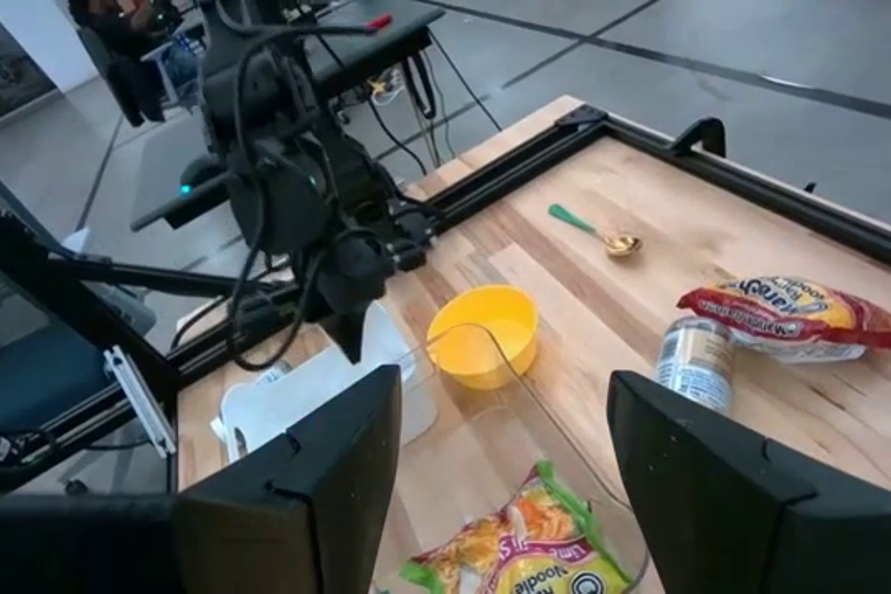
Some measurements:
To move the noodle packet at <796, 320> away from the middle of the image, do I slide it right or left?
right
If I poke the noodle packet at <796, 320> on its right side, will it slide toward the centre of the photo?
yes
